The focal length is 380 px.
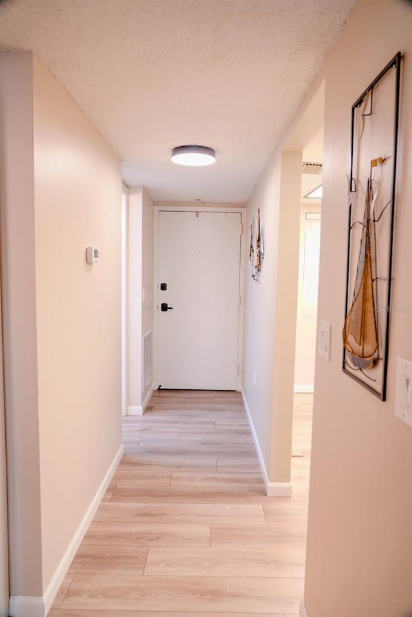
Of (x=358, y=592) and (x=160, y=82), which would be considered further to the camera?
(x=160, y=82)

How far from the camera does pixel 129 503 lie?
7.63ft

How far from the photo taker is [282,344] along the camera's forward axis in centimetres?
237

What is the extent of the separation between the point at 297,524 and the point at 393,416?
1671mm

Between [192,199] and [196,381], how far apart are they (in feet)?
7.08

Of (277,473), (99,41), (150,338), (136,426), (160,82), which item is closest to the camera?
(99,41)

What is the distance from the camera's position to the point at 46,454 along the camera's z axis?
156cm

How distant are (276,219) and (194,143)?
706mm

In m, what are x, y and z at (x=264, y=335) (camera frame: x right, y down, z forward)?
(0.44, 0.20, 2.80)

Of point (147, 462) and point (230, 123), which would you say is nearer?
point (230, 123)

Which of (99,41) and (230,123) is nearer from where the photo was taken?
(99,41)

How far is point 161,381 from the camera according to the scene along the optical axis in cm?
462

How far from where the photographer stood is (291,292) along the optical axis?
7.70 feet

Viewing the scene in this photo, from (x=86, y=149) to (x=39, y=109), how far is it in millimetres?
557

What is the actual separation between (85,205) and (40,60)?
0.68 metres

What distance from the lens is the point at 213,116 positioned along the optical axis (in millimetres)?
1945

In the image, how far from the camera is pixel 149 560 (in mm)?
1866

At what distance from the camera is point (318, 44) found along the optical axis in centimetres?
132

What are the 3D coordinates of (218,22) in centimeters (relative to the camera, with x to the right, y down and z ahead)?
(4, -92, 121)

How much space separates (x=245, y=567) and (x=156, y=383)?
294 cm

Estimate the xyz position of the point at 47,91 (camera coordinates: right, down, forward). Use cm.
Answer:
(-64, -88, 152)

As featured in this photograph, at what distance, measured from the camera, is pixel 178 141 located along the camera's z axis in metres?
2.35

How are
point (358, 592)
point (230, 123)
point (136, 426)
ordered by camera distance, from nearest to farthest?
point (358, 592) < point (230, 123) < point (136, 426)
